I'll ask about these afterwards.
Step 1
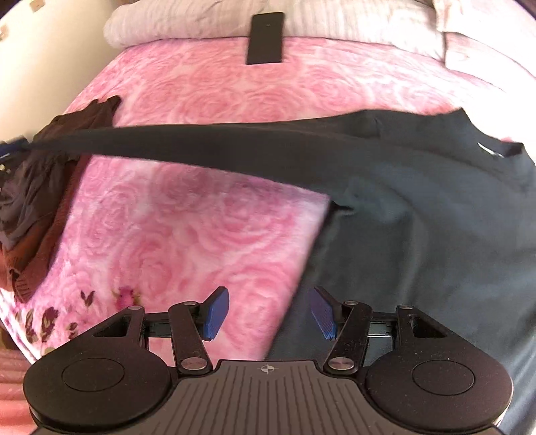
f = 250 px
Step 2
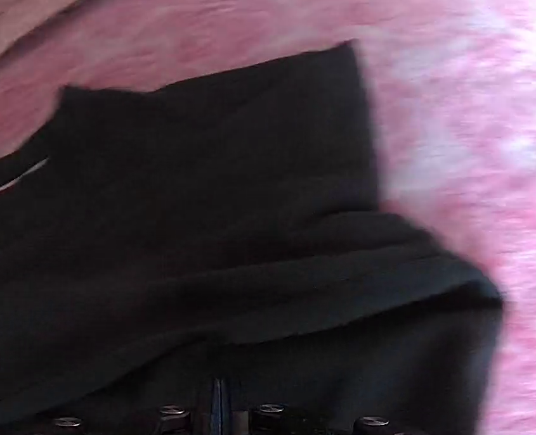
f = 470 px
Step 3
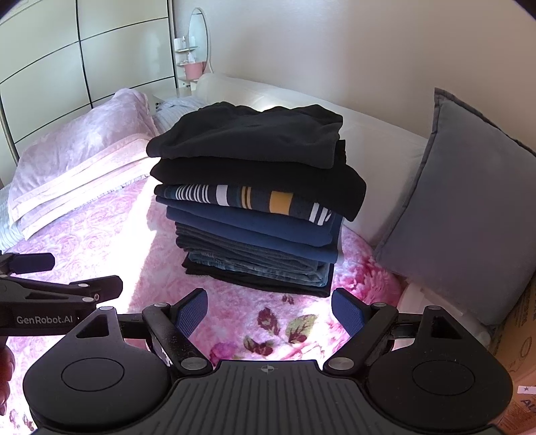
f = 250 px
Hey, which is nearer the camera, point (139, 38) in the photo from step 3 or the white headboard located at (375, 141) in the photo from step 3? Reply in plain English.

From the camera's viewpoint, the closer of point (139, 38) in the photo from step 3 and the white headboard located at (375, 141) in the photo from step 3 is the white headboard located at (375, 141) in the photo from step 3.

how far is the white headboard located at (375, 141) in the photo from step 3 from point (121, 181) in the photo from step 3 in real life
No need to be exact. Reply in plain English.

Point (121, 181) in the photo from step 3 and the white headboard located at (375, 141) in the photo from step 3 sit about 0.92 metres from each other.

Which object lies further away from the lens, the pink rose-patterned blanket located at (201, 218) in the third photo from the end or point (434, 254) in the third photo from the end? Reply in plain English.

Of the pink rose-patterned blanket located at (201, 218) in the third photo from the end and point (434, 254) in the third photo from the end, the one farther from the camera is the pink rose-patterned blanket located at (201, 218) in the third photo from the end.

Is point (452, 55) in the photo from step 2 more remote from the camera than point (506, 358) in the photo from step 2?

Yes

